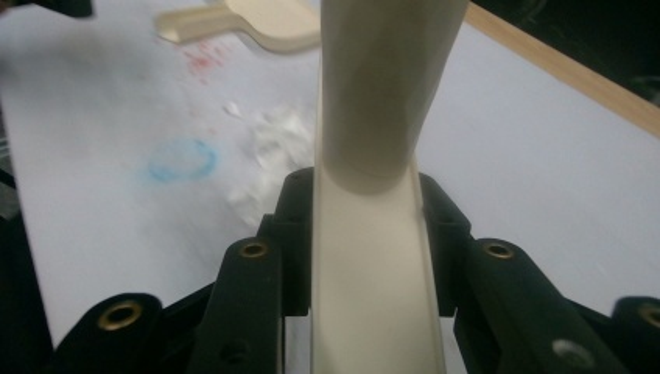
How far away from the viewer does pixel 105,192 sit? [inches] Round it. 9 in
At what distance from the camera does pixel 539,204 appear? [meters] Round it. 0.27 m
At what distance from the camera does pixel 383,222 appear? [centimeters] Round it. 8 cm
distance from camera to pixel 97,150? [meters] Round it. 0.26 m
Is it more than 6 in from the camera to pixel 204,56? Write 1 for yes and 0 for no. 1
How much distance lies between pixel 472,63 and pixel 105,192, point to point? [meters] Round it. 0.38 m
